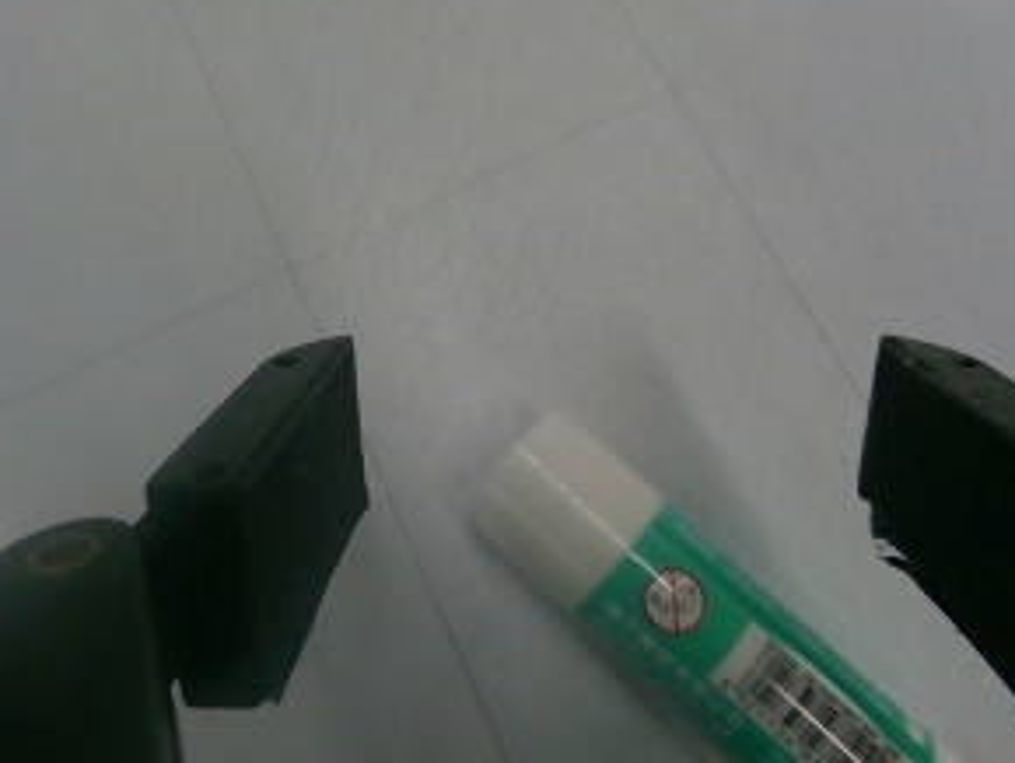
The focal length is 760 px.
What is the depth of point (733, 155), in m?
0.173
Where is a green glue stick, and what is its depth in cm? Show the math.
Location: (579, 523)
Edge pixels: (658, 685), (751, 581)
Apparent span = sqrt((751 - 658)^2 + (685 - 581)^2) = 140 px
Actual span: about 2.3 cm
Depth = focal length * actual span / apparent span = 760 * 2.3 / 140 = 12.5 cm
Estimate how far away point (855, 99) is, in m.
0.174
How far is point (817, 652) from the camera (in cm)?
12.3
